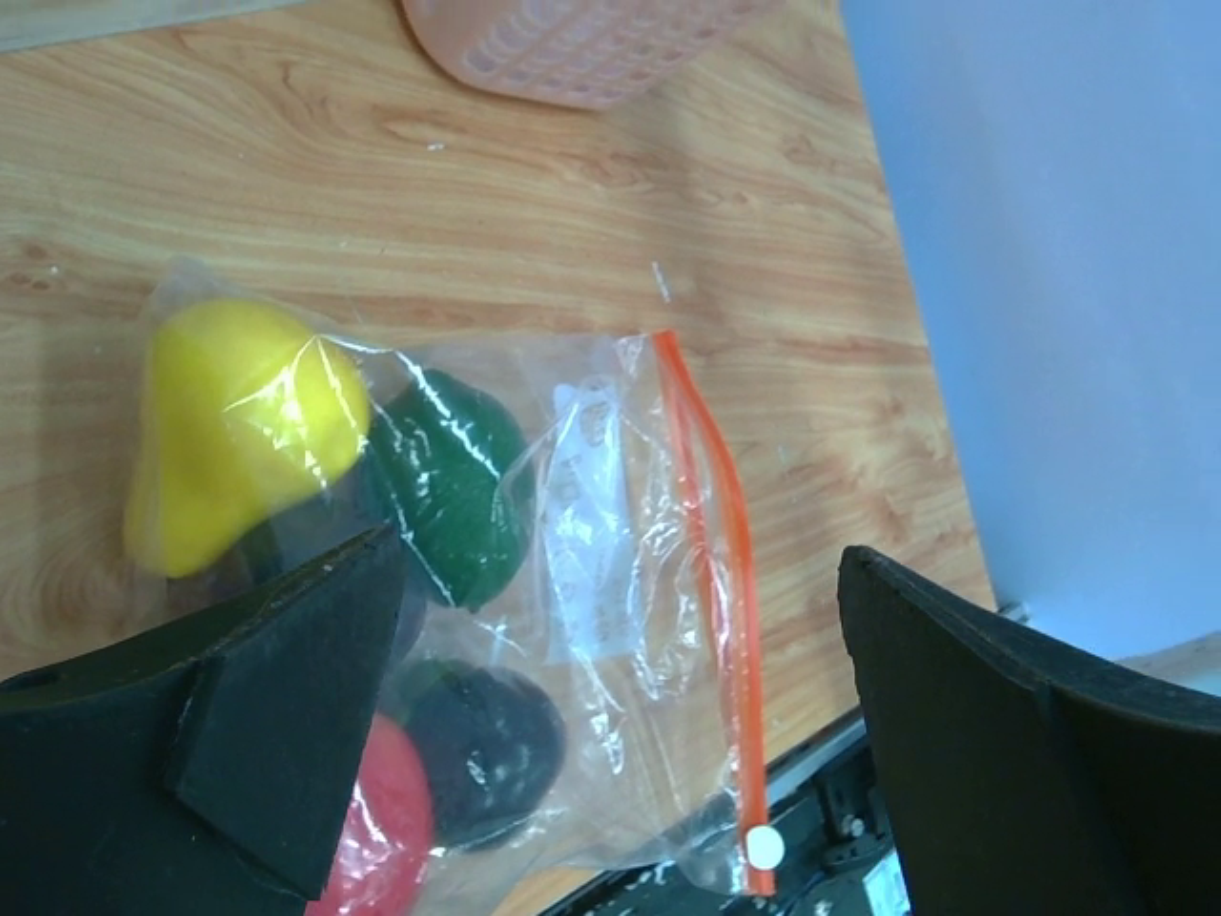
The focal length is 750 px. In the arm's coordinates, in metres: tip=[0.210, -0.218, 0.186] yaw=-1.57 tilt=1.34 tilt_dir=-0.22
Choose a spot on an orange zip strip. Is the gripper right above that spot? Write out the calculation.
Orange zip strip: pixel (745, 672)
Spot straight below the gripper: (291, 640)
Offset right in the image ≈ 0.152 m
Offset up in the image ≈ -0.003 m
Image right, in the arm's axes = (cos(yaw), sin(yaw)) = (cos(-1.57), sin(-1.57)) = (0.001, -1.000)
Image up, in the arm's axes = (-sin(yaw), cos(yaw)) = (1.000, 0.001)
Move = offset right · image right + offset up · image up = 0.152 · (0.001, -1.000) + (-0.003) · (1.000, 0.001) = (-0.003, -0.152) m
New position = tip + move = (0.210, -0.218) + (-0.003, -0.152) = (0.207, -0.370) m
Length of the move = √((-0.003)² + (-0.152)²) = 0.152 m
Lined up (within 0.02 m)? 0.152 ≥ 0.02, so no
